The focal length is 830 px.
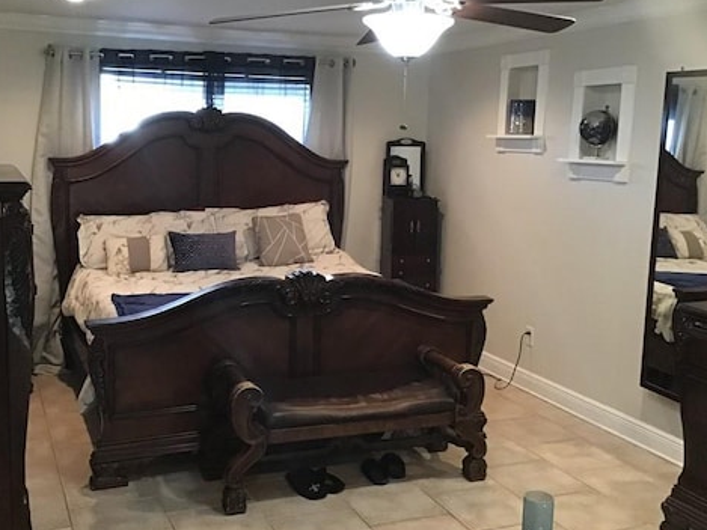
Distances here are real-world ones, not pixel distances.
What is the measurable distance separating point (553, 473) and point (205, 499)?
1668 millimetres

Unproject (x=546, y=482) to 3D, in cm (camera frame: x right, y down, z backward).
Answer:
(90, 102, -395)

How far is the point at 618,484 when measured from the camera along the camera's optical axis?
13.0 feet

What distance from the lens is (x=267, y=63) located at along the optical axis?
5740 mm

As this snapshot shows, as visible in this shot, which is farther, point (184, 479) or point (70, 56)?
point (70, 56)

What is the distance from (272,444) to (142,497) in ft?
2.00

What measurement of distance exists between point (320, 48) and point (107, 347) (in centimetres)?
312

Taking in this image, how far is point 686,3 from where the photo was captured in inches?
159

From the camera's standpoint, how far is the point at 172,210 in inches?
216

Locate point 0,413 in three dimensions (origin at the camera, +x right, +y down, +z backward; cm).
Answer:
(-102, 43, -236)

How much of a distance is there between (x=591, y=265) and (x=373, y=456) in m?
1.70

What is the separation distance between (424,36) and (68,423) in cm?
286

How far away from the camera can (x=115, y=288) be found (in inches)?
180

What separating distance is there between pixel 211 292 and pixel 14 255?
133 centimetres

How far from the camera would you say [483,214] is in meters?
5.71

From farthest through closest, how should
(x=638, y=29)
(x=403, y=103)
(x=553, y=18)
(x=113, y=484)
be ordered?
(x=403, y=103) > (x=638, y=29) > (x=113, y=484) > (x=553, y=18)

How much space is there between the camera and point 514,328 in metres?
5.44

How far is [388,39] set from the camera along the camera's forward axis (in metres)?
2.96

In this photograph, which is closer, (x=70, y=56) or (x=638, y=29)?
(x=638, y=29)

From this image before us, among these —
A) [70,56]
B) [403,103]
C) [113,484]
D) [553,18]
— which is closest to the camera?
[553,18]

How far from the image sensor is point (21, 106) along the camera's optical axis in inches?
204

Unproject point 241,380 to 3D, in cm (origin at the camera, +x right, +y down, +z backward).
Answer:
(-47, 49, -349)

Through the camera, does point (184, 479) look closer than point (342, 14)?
Yes
